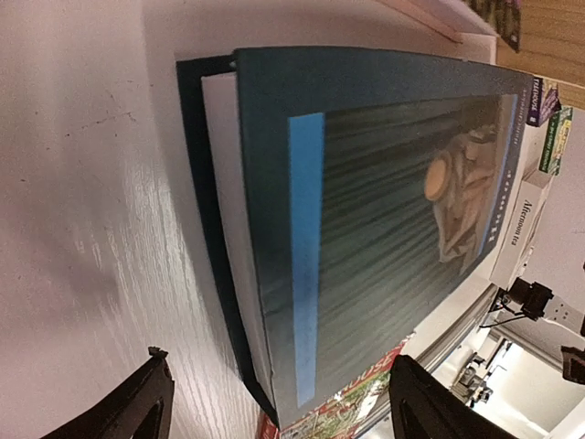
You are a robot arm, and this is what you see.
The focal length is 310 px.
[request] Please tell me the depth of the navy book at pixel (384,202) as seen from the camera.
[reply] Its depth is about 4.3 in.
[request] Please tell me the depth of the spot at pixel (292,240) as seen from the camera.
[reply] Its depth is about 3.5 in.
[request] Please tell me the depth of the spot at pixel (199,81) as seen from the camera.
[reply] Its depth is about 3.7 in.
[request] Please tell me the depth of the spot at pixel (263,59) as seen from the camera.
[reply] Its depth is about 2.4 in.
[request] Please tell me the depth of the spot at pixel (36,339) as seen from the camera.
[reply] Its depth is about 3.4 in.
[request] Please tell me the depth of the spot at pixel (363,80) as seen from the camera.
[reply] Its depth is about 3.1 in.
